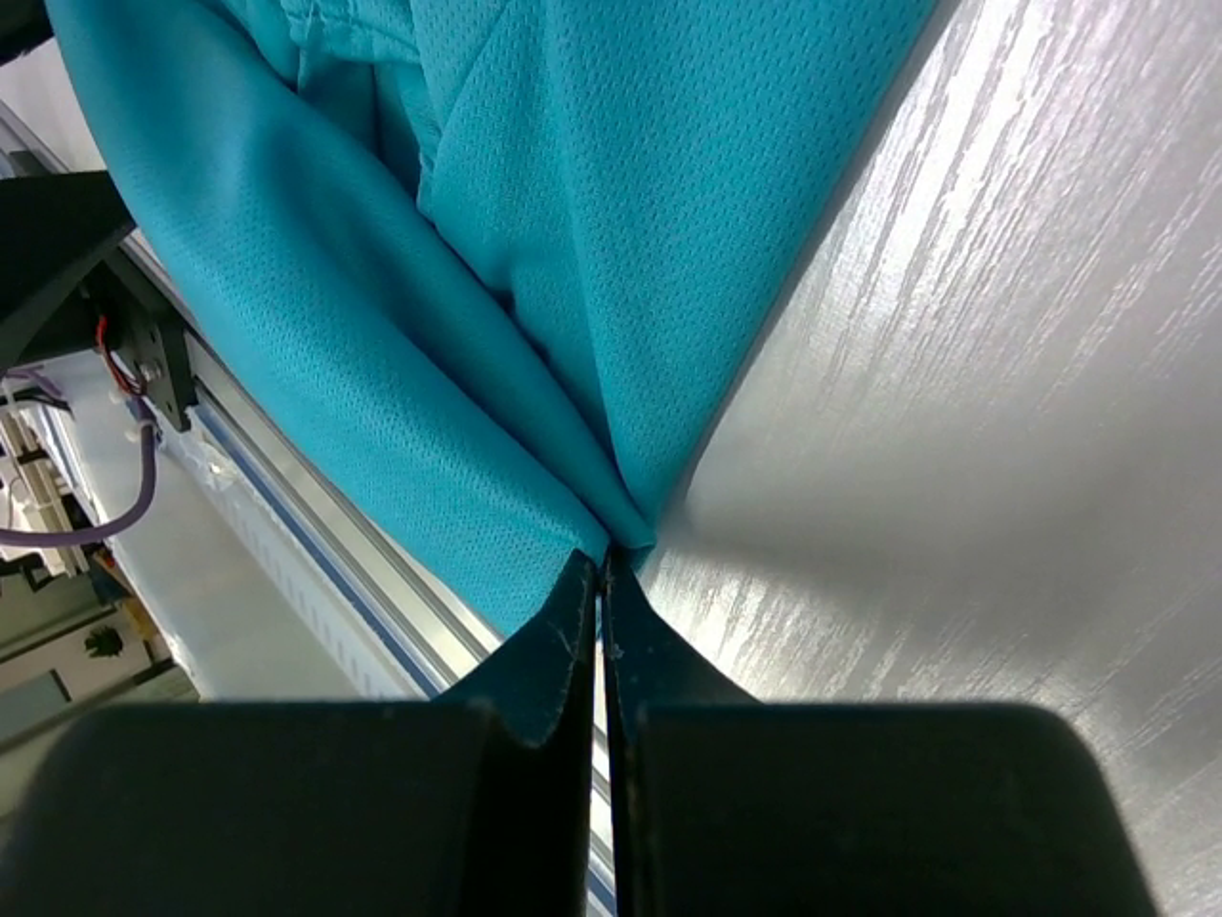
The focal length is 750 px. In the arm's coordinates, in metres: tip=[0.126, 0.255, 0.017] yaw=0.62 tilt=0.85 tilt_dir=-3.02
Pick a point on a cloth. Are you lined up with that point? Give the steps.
Cloth: at (485, 239)
Going straight down, the gripper lands at: (642, 538)
Error right in the image ≈ -0.033 m
Error up in the image ≈ 0.058 m
Image right, in the arm's axes = (cos(yaw), sin(yaw)) = (cos(0.62), sin(0.62)) = (0.814, 0.581)
Image up, in the arm's axes = (-sin(yaw), cos(yaw)) = (-0.581, 0.814)
Move = error right · image right + error up · image up = -0.033 · (0.814, 0.581) + 0.058 · (-0.581, 0.814) = (-0.061, 0.028) m
Target = tip + move = (0.126, 0.255) + (-0.061, 0.028) = (0.065, 0.283) m
Distance to move = √((-0.061)² + 0.028²) = 0.067 m
Lined up (within 0.02 m)? 0.067 ≥ 0.02, so no
